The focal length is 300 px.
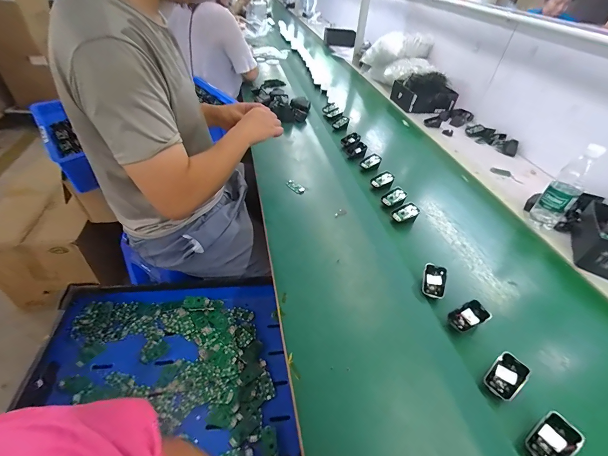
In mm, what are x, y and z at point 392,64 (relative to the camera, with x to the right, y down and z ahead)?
(452, -830, 1530)

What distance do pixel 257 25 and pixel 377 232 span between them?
236.7cm

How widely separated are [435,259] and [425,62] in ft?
4.330

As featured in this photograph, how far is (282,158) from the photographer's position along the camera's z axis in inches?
41.28

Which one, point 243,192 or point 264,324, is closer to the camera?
point 264,324

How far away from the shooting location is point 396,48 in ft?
5.046

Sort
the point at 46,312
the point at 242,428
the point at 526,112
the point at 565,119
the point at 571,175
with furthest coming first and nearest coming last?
the point at 46,312, the point at 526,112, the point at 565,119, the point at 571,175, the point at 242,428

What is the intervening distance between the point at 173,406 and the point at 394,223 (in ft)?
2.229

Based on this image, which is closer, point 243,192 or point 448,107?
point 243,192

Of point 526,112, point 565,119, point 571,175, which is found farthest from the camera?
point 526,112

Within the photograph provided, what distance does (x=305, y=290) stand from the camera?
0.622 metres

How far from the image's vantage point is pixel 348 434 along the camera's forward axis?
0.463 meters

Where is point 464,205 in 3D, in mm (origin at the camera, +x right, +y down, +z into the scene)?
(492, -69, 922)

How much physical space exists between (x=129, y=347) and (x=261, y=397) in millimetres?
353

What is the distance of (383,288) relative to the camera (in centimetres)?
65.5

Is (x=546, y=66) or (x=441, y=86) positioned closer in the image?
(x=546, y=66)

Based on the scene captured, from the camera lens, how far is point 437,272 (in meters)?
0.628

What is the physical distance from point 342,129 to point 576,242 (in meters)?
0.808

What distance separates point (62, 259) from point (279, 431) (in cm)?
109.3

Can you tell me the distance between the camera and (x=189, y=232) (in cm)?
75.5

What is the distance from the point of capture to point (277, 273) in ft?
2.128

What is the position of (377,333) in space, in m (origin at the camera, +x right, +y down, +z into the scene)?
(0.142, 0.202, 0.579)

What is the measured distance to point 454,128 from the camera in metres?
1.258
